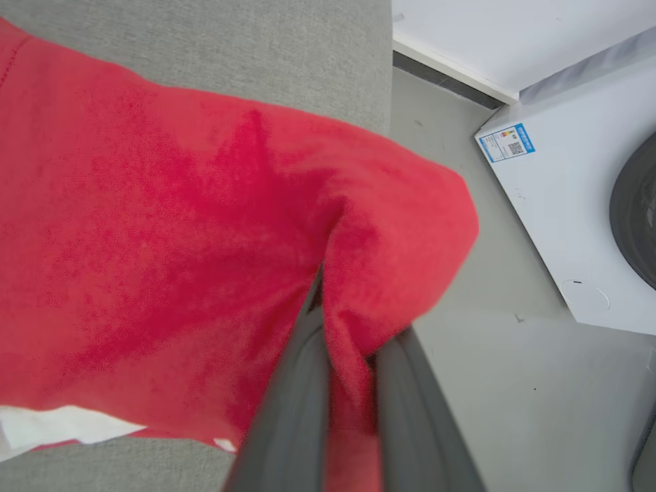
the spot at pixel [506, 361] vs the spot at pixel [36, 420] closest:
The spot at pixel [36, 420]
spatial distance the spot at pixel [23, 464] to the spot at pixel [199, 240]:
13 cm
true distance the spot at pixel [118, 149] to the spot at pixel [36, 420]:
12 cm
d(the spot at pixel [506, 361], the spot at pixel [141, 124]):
81 cm
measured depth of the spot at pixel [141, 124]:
14 cm
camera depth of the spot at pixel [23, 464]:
15 cm
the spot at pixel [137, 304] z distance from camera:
14 cm
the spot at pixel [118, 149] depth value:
14 cm
